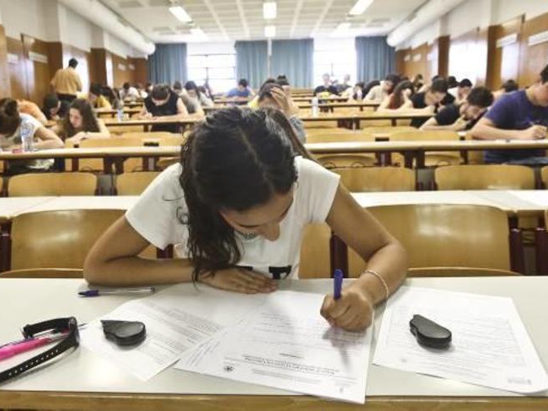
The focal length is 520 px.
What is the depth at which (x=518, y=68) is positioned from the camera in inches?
387

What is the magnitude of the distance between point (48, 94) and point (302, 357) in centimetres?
1056

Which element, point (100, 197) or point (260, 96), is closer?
point (100, 197)

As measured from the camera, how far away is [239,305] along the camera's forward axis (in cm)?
112

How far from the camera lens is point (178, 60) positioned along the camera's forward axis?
774 inches

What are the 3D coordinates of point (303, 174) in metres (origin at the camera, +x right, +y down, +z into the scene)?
(0.07, -0.08, 1.33)

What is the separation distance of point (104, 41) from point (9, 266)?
43.3 ft

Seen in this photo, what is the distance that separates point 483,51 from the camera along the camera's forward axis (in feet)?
36.2

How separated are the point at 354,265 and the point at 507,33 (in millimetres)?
10163

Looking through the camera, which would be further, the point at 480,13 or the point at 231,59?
the point at 231,59

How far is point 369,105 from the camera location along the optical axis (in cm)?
936

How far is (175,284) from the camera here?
1.26 metres

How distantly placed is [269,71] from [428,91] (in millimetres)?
13653

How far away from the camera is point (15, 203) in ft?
7.98

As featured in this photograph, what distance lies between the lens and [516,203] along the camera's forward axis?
87.5 inches

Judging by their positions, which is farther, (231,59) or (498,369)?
(231,59)

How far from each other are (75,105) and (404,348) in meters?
5.06

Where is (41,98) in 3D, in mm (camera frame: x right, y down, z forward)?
(-4793, -2213, 10444)

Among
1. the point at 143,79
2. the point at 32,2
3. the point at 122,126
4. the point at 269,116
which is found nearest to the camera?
the point at 269,116

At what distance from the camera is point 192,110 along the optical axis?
24.5ft

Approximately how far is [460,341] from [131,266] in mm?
757

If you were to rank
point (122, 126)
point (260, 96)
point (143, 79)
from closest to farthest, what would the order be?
point (260, 96)
point (122, 126)
point (143, 79)

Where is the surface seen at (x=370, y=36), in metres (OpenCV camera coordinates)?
(3.64, -6.37, 19.74)
